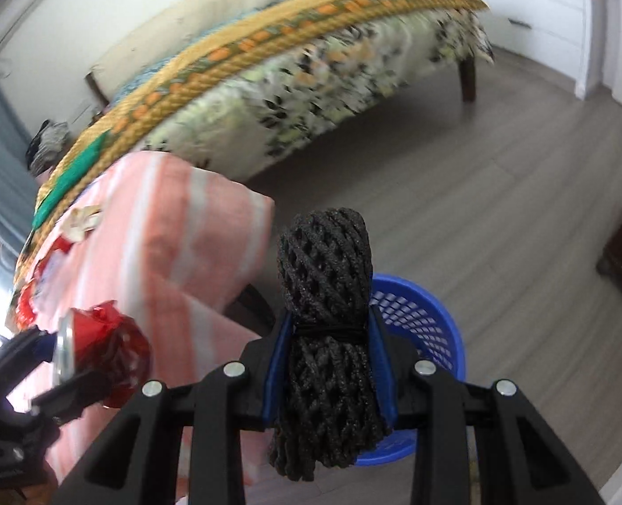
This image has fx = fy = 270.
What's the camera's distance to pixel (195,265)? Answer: 30.1 cm
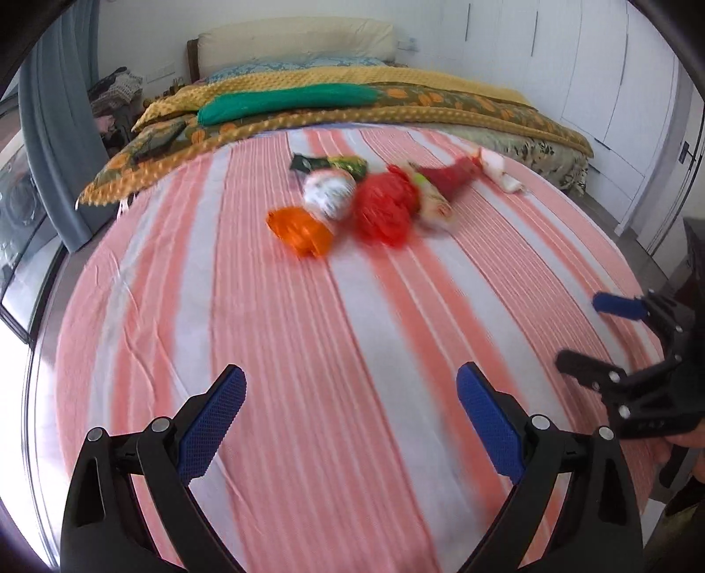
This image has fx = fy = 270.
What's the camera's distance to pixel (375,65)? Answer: 146.7 cm
